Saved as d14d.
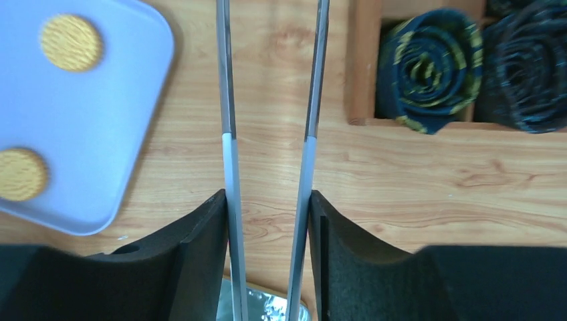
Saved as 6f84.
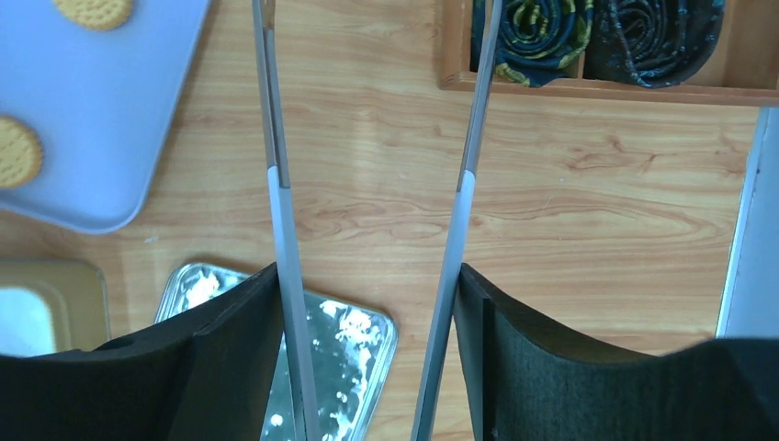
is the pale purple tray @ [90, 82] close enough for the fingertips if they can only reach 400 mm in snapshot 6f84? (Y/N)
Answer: Y
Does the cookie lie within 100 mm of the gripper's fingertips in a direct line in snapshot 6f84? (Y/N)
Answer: N
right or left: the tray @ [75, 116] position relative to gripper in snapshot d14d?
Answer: left
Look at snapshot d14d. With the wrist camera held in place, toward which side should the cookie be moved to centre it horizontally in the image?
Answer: right
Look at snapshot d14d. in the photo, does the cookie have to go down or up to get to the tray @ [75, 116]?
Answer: up
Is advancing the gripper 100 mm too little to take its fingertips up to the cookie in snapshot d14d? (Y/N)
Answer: N
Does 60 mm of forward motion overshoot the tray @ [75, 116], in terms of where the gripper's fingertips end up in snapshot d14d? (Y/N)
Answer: N
